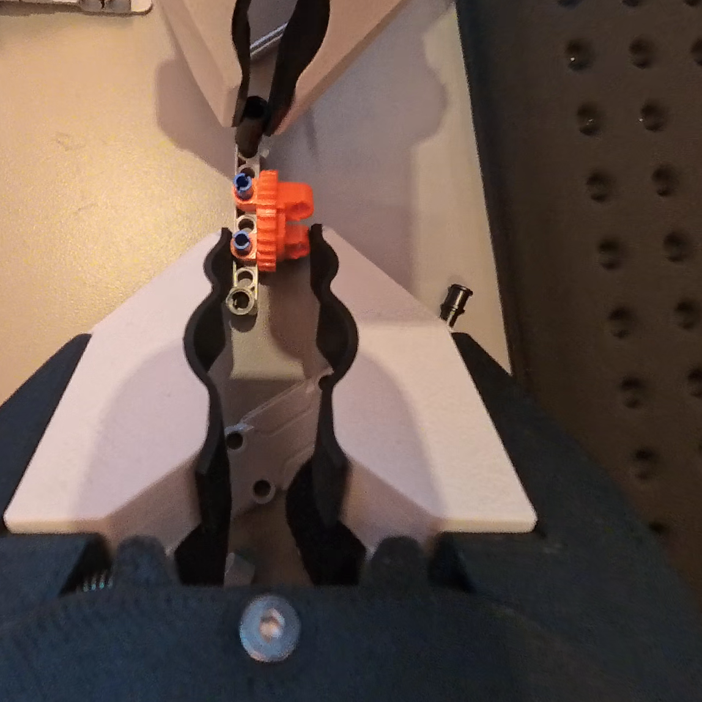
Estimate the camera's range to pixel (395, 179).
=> Looks like 164 millimeters.
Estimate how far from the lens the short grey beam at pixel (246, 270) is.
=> Estimated at 134 millimeters.
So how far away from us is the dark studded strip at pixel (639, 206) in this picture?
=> It's roughly 168 millimeters from the lens.
